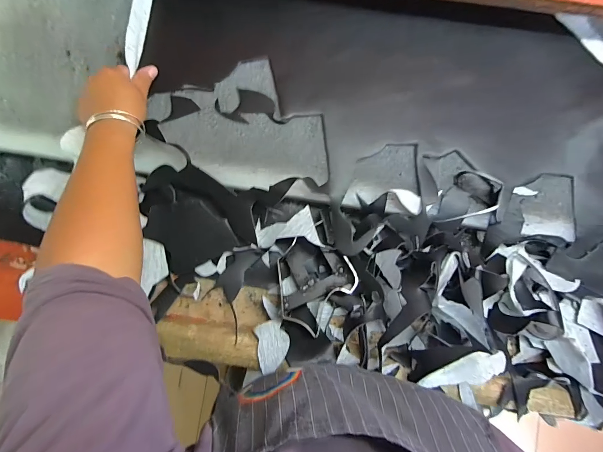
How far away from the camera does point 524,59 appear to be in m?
0.456

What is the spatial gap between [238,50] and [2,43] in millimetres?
349

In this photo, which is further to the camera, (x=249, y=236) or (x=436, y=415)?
(x=249, y=236)

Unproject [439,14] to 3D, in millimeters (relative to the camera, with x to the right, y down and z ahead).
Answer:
(213, -327, 478)

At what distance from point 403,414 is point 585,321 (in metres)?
0.364

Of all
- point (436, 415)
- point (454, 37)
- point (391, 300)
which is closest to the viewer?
point (436, 415)

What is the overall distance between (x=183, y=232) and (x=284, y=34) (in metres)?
0.326

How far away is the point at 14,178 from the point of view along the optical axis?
46.0 cm

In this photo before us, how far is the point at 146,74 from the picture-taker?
1.387 ft

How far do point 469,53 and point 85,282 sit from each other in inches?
22.47

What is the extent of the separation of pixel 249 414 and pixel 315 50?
45.9 centimetres

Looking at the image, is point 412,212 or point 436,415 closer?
point 436,415

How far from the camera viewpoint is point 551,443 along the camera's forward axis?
1433 millimetres

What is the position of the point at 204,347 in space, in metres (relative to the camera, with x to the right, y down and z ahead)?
(-0.126, 0.156, 0.408)

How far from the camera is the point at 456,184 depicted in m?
0.449

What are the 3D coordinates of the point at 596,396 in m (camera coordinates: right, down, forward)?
(0.373, 0.215, 0.420)

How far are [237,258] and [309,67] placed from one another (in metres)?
0.300

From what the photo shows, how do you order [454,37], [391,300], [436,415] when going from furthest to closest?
[454,37] > [391,300] > [436,415]

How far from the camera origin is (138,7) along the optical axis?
419 millimetres

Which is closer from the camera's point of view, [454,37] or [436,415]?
[436,415]

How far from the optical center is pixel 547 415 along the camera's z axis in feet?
1.389

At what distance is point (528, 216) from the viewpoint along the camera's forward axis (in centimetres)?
44.9

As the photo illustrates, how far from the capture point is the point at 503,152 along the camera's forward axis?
0.452 metres
